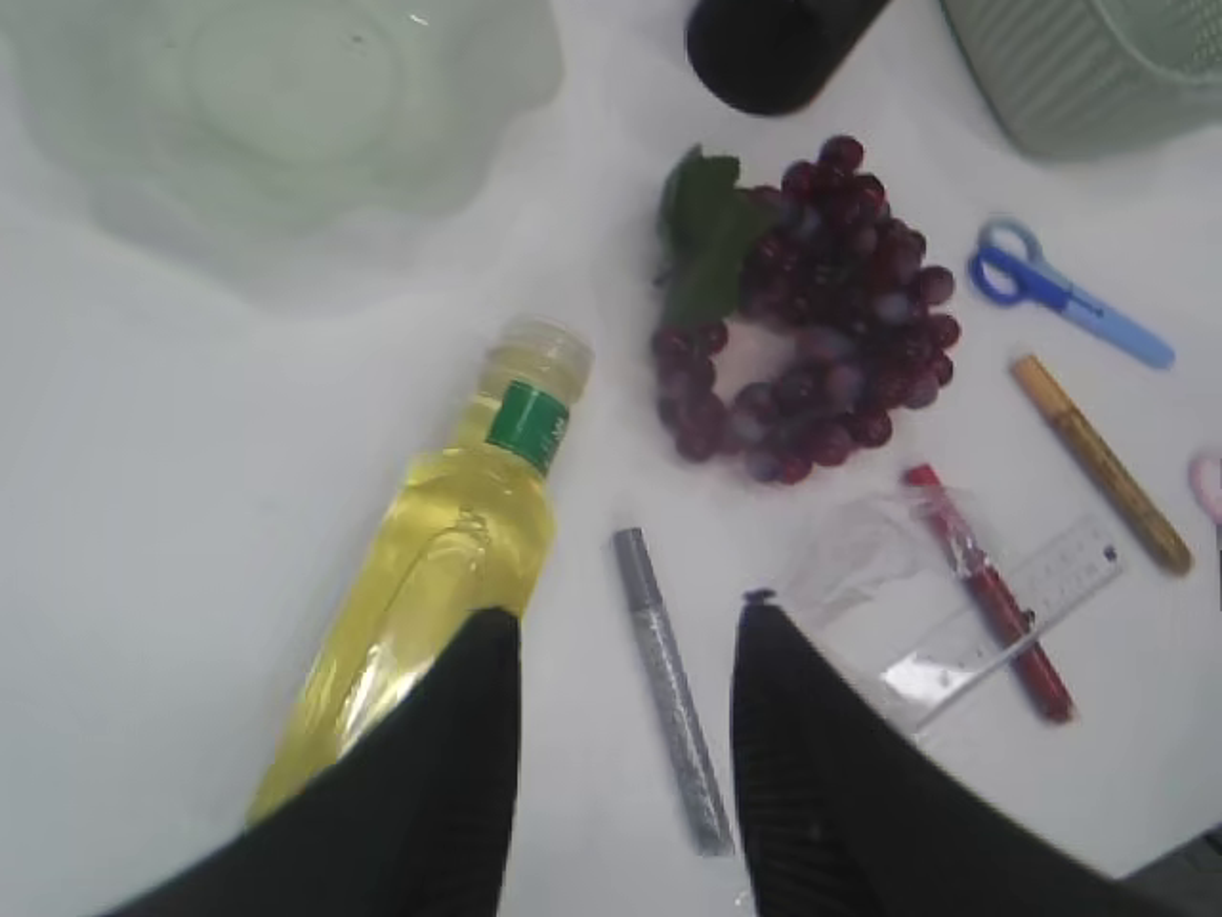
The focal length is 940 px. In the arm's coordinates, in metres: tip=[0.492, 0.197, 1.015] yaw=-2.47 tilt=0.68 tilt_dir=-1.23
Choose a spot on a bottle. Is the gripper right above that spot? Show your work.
Bottle: pixel (461, 545)
Where the gripper would land: (443, 680)
Gap right in the picture ≈ -0.002 m
Gap up in the picture ≈ 0.045 m
Picture right, in the arm's axes = (cos(yaw), sin(yaw)) = (cos(-2.47), sin(-2.47)) = (-0.783, -0.622)
Picture up, in the arm's axes = (-sin(yaw), cos(yaw)) = (0.622, -0.783)
Move = gap right * picture right + gap up * picture up = -0.002 * (-0.783, -0.622) + 0.045 * (0.622, -0.783) = (0.030, -0.034) m
Target = tip + move = (0.492, 0.197) + (0.030, -0.034) = (0.522, 0.163) m
Distance to move = sqrt(0.030^2 + (-0.034)^2) = 0.045 m
Lined up (within 0.02 m)? 0.045 >= 0.02, so no
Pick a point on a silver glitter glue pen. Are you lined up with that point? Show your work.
Silver glitter glue pen: pixel (652, 621)
Where the gripper would land: (443, 680)
Gap right in the picture ≈ 0.081 m
Gap up in the picture ≈ 0.024 m
Picture right, in the arm's axes = (cos(yaw), sin(yaw)) = (cos(-2.47), sin(-2.47)) = (-0.783, -0.622)
Picture up, in the arm's axes = (-sin(yaw), cos(yaw)) = (0.622, -0.783)
Move = gap right * picture right + gap up * picture up = 0.081 * (-0.783, -0.622) + 0.024 * (0.622, -0.783) = (-0.048, -0.069) m
Target = tip + move = (0.492, 0.197) + (-0.048, -0.069) = (0.444, 0.128) m
Distance to move = sqrt((-0.048)^2 + (-0.069)^2) = 0.084 m
Lined up (within 0.02 m)? 0.084 >= 0.02, so no
